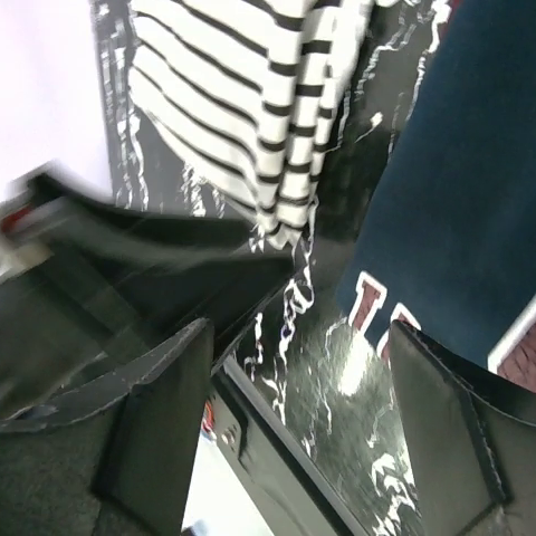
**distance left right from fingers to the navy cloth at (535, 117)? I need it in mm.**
Just about 65 millimeters to the right.

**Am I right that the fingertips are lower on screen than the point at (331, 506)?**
No.

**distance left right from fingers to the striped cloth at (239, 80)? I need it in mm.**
Just about 32 millimeters to the left.

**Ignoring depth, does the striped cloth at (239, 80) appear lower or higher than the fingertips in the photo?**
The striped cloth at (239, 80) is higher in the photo.

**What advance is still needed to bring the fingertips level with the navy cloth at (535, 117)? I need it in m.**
About 0.027 meters along the axis.

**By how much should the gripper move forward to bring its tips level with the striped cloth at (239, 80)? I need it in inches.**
Close to 5.6 inches.

